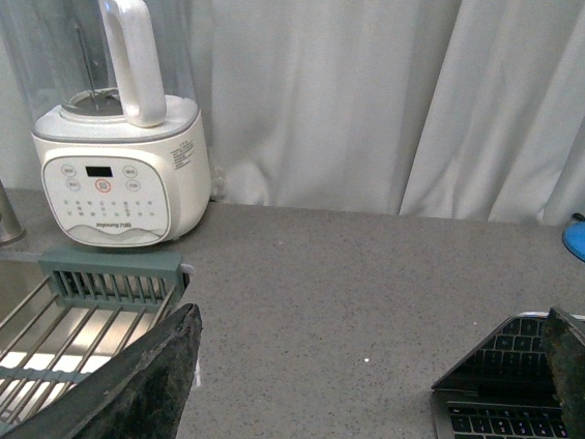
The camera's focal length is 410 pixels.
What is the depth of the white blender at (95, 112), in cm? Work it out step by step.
Actual size: about 21.2 cm
Edge pixels: (33, 123), (193, 96)
Size in the image = sqrt((193 - 33)^2 + (123 - 96)^2) = 162 px
Distance from the camera = focal length * actual size / size in the image = 410 * 21.2 / 162 = 53.7 cm
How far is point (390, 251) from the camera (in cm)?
62.3
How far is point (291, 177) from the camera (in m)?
0.697
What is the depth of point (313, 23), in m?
0.573
